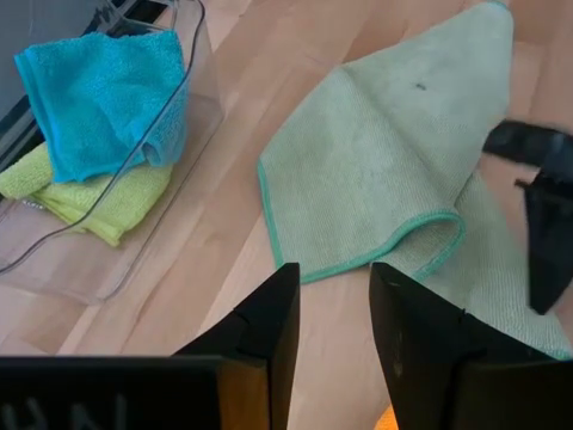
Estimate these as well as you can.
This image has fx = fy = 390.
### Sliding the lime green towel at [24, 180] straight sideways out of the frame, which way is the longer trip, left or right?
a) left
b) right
b) right

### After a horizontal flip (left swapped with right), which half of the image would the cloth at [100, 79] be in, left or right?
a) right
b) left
a) right

